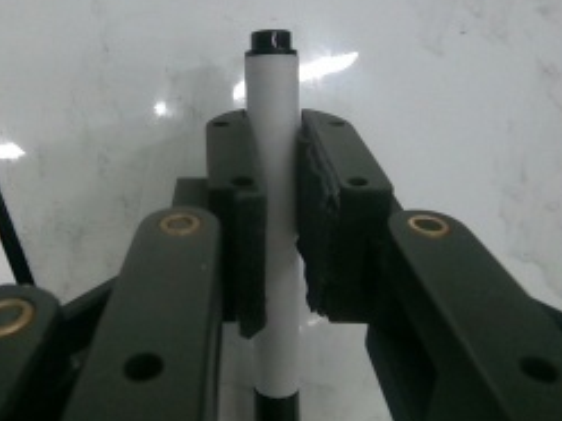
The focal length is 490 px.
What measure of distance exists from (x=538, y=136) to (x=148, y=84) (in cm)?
11.9

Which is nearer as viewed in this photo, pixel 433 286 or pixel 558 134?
pixel 433 286

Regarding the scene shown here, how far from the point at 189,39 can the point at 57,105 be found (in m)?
0.03

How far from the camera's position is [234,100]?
11.4 centimetres

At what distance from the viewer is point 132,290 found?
0.06m

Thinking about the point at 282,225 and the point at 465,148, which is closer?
the point at 282,225

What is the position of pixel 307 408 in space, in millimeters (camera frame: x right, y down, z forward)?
(6, 48, 120)

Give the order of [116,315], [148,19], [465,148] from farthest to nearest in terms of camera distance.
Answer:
[465,148] > [148,19] > [116,315]

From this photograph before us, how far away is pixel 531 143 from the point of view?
15.4cm

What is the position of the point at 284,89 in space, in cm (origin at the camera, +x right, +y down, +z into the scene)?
(0.0, -2.5, 10.0)

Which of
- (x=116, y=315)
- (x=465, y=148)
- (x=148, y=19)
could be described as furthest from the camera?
(x=465, y=148)

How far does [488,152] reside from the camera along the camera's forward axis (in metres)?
0.15

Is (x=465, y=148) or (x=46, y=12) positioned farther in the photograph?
(x=465, y=148)

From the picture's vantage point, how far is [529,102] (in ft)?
0.50

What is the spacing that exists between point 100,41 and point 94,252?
45 millimetres

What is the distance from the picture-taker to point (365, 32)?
0.419ft

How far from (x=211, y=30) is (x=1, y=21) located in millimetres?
44

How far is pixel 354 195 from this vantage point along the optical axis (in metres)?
0.08

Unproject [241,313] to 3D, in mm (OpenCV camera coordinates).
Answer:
(-7, 18, 87)

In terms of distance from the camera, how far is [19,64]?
0.310 feet

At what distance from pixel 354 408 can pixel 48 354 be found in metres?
0.09

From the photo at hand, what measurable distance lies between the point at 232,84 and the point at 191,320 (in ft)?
0.23

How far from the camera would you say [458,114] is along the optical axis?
5.58 inches
